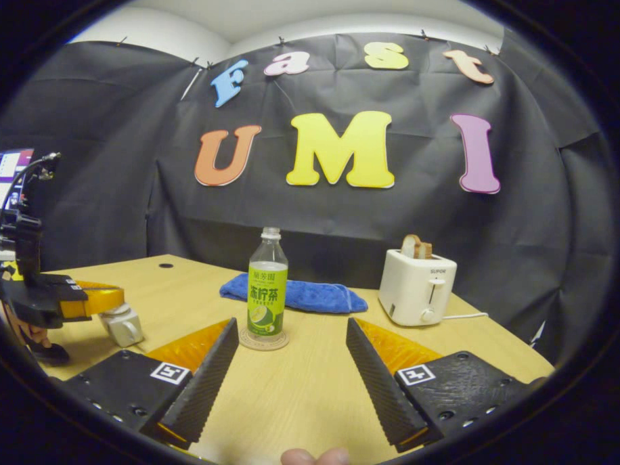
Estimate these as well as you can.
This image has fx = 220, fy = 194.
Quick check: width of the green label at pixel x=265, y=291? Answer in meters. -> 0.058 m
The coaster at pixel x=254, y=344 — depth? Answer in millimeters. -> 308 mm
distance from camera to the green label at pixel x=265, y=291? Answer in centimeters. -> 31.5 cm
